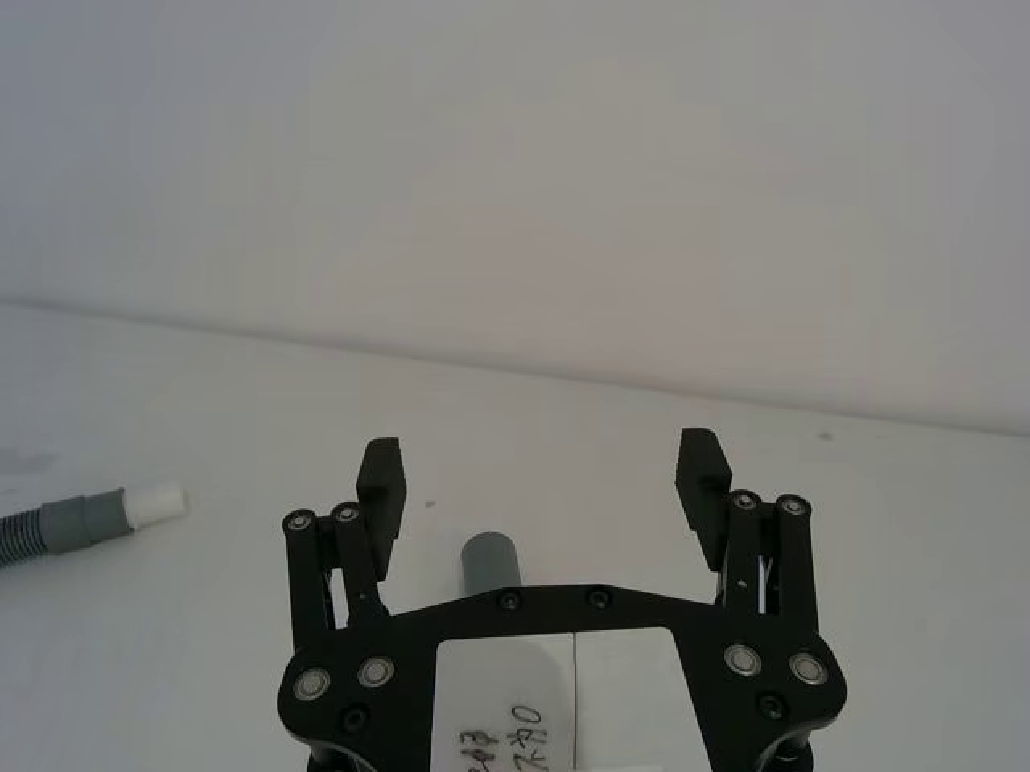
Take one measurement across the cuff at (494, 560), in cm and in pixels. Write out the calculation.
True span ≈ 2.5 cm
Endpoints: (462, 567), (515, 556)
Span in the image = sqrt((515 - 462)^2 + (567 - 556)^2) = 54 px
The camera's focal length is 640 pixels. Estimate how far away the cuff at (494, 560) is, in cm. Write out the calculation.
Depth = focal length * true span / span in the image = 640 * 2.5 / 54 = 29.6 cm
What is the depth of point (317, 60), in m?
0.379
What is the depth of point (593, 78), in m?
0.359
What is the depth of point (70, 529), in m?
0.309
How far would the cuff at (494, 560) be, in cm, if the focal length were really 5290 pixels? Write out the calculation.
Depth = focal length * true span / span in the image = 5290 * 2.5 / 54 = 244.9 cm
